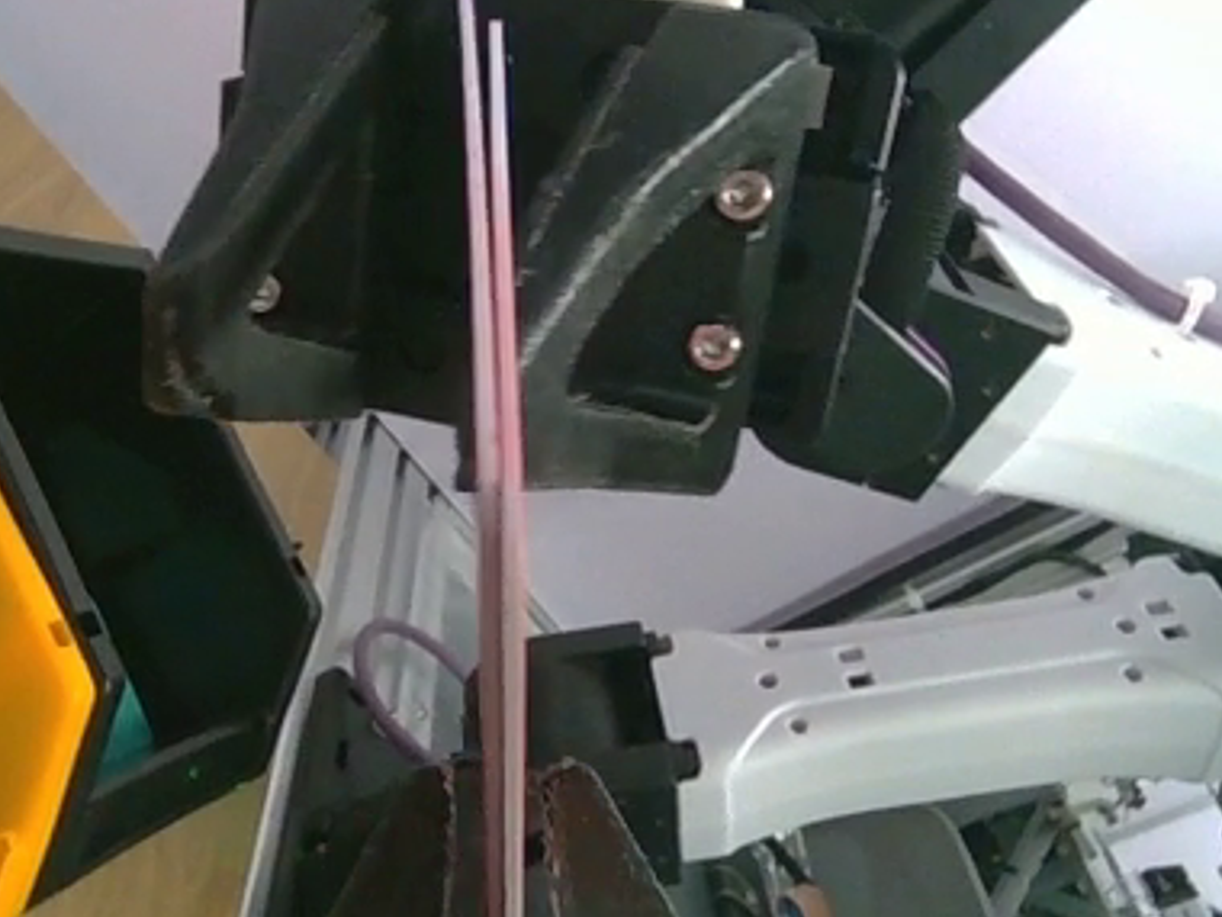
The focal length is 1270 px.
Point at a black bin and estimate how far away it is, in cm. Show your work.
Location: (155, 535)
Endpoints: (63, 240), (191, 809)
Apparent span = sqrt((191 - 63)^2 + (809 - 240)^2) = 583 px
Real span: about 17.9 cm
Depth = focal length * real span / apparent span = 1270 * 17.9 / 583 = 39.0 cm
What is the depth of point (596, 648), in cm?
43.7
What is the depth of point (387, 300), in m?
0.192
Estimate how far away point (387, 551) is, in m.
0.660
